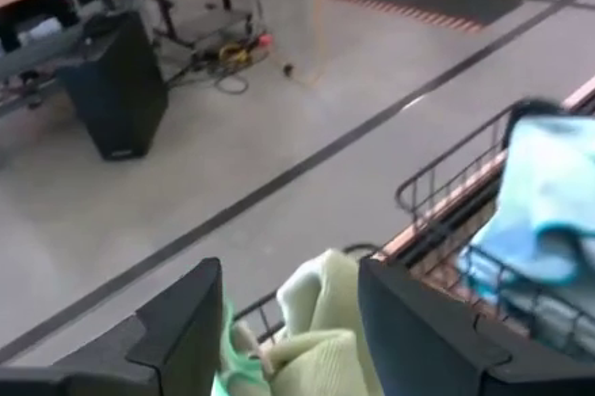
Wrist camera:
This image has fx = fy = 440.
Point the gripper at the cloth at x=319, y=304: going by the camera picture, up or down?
Down.
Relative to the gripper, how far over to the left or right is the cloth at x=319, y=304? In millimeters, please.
Right by 36mm.
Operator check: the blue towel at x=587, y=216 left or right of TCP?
Right.
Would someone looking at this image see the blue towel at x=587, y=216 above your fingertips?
Yes.
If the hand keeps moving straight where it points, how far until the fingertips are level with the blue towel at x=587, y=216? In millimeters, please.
~216mm.
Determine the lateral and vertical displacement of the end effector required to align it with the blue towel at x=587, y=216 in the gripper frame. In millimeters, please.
Right by 249mm and down by 70mm.
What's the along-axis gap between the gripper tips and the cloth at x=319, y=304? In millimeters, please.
~168mm.
